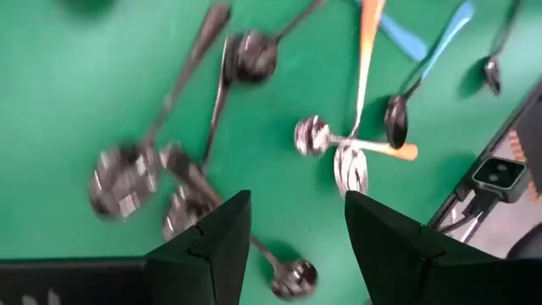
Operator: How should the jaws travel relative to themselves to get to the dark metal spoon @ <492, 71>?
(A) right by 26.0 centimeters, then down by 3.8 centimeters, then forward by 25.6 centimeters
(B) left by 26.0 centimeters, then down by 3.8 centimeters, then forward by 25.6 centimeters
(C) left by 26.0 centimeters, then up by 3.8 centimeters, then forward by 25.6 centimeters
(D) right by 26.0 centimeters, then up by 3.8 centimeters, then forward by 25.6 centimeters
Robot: (D)
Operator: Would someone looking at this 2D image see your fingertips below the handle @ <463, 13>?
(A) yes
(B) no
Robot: (A)
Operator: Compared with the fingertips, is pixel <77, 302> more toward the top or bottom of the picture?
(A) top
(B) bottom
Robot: (B)
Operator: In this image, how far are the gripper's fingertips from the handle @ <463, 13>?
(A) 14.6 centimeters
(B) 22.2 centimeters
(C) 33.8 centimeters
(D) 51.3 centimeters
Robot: (C)
